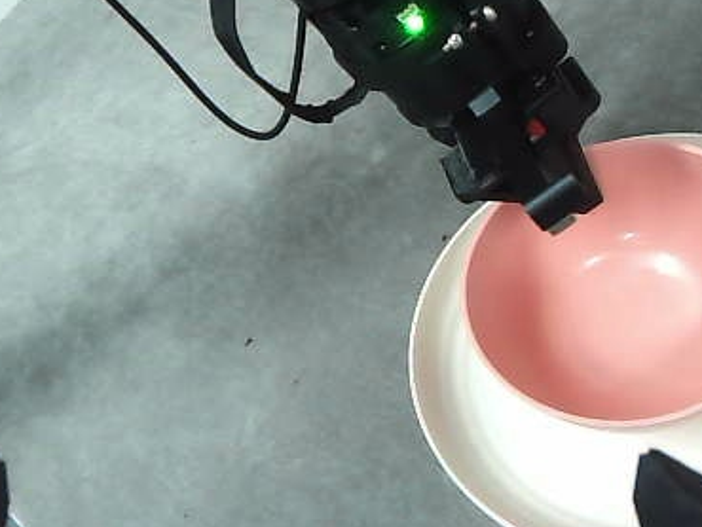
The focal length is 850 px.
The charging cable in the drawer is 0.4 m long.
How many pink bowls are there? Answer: One pink bowl.
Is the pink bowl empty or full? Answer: The pink bowl is empty.
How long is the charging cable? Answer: The charging cable is 0.4 m long.
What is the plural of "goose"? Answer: The plural of "goose" is "geese".
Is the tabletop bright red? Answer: No, the tabletop is grey.
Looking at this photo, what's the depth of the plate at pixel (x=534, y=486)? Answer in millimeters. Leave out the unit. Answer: 360
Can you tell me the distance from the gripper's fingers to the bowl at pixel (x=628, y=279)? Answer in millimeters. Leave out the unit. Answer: 303
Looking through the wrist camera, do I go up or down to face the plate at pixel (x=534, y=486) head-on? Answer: down
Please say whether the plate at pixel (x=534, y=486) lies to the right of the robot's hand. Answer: yes
